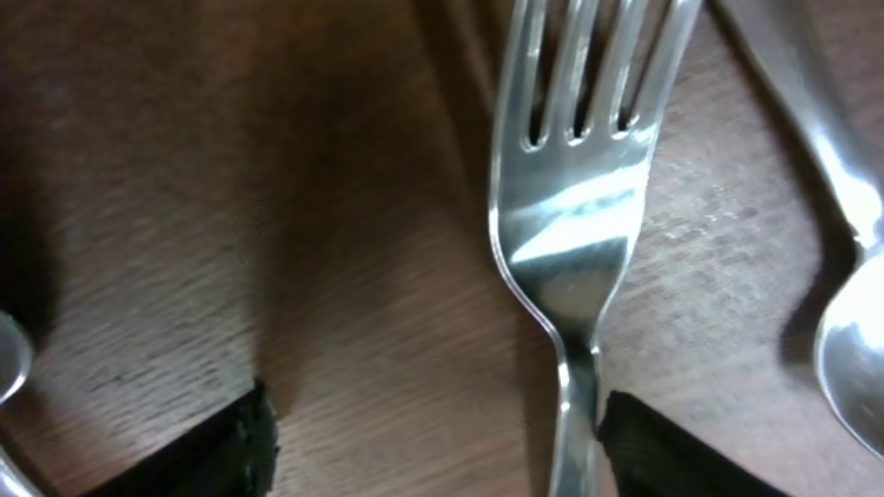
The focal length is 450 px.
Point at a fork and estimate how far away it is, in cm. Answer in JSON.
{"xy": [569, 180], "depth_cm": 7.3}
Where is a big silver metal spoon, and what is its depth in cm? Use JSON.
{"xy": [771, 21], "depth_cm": 6.6}
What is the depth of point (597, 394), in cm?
10.1
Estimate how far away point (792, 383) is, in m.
0.107
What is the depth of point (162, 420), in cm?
9.6
